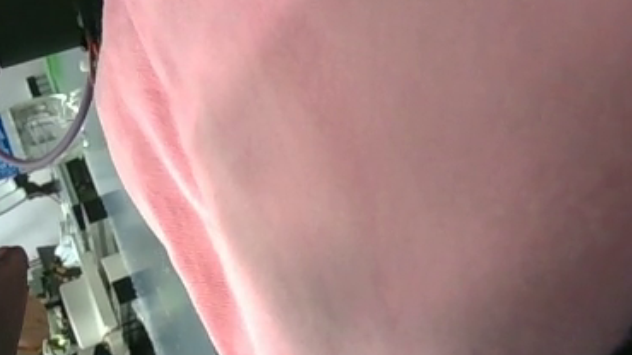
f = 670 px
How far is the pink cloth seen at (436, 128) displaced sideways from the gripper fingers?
2.9 cm right

